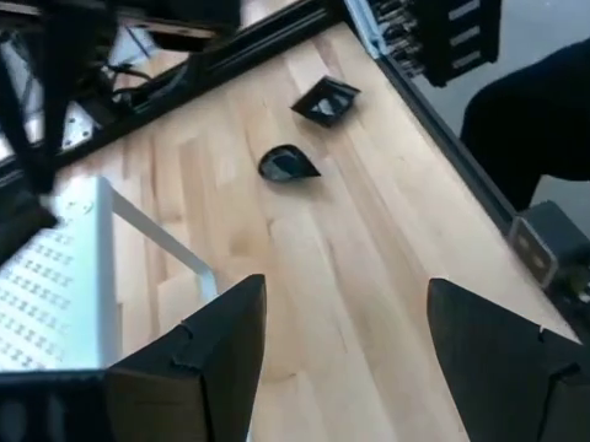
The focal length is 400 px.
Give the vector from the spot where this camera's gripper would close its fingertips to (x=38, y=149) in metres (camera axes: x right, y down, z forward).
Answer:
(-0.123, -0.050, 0.063)

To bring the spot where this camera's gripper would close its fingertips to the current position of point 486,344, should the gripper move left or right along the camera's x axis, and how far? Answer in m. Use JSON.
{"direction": "right", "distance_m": 0.021}

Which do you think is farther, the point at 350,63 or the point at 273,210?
the point at 350,63

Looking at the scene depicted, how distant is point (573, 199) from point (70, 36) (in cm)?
115.3

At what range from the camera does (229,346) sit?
0.073 meters

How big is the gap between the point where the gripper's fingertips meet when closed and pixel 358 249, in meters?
0.250

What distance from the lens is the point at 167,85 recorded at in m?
0.602

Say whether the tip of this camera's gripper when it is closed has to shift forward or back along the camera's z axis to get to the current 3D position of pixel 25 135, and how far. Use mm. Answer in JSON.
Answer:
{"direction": "forward", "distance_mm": 59}

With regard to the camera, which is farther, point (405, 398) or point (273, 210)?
point (273, 210)

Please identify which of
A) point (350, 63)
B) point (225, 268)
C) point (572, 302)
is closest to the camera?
point (572, 302)

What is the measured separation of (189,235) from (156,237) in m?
0.100

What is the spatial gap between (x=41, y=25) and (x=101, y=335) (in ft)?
0.484

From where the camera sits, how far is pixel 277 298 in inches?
14.19

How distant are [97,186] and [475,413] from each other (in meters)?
0.275

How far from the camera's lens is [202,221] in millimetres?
447

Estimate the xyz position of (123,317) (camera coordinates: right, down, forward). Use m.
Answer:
(-0.176, 0.099, 0.416)

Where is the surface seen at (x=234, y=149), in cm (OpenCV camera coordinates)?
(-7.4, -8.7, 49.1)

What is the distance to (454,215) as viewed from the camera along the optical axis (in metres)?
0.337

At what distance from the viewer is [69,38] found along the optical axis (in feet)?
0.540

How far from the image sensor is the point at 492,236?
31.4cm

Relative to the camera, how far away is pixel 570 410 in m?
0.053

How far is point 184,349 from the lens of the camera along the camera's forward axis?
6.6cm

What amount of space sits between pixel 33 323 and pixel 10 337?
0.053ft

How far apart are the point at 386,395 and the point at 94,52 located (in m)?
0.274

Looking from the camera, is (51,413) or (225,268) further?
(225,268)

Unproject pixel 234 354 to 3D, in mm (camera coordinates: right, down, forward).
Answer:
(-11, 25, 76)

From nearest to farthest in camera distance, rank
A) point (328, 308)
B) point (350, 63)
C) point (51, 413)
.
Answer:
point (51, 413) < point (328, 308) < point (350, 63)
